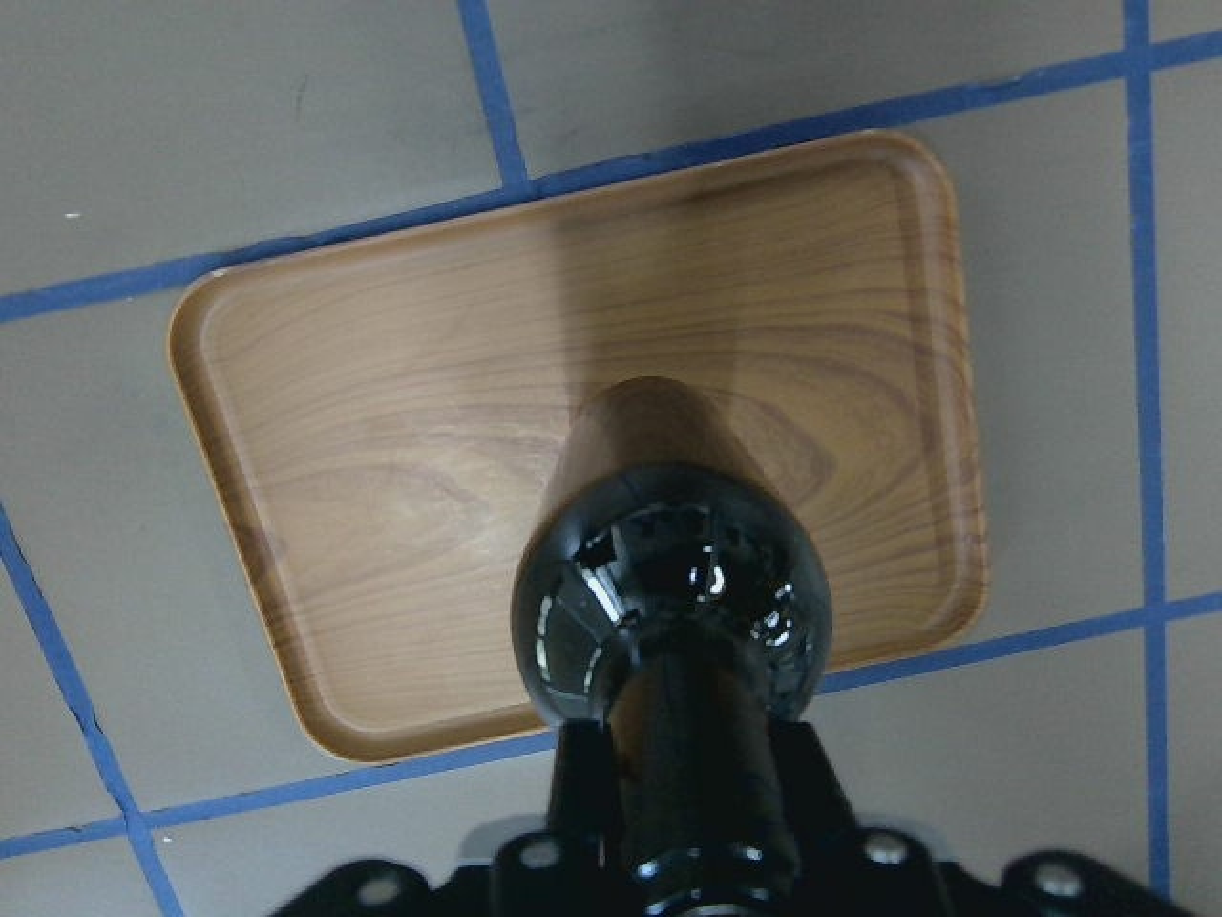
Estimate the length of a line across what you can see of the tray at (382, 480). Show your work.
Real size ≈ 31.6 cm
Opposite edges: (231, 532), (971, 376)
Apparent size = sqrt((971 - 231)^2 + (532 - 376)^2) = 756 px
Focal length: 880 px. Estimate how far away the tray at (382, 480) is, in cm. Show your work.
Distance from the camera = focal length * real size / apparent size = 880 * 31.6 / 756 = 36.8 cm
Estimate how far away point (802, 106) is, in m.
0.336
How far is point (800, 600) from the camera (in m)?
0.188
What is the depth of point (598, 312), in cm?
35.4
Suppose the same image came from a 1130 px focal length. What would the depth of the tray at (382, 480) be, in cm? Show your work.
Distance from the camera = focal length * real size / apparent size = 1130 * 31.6 / 756 = 47.2 cm
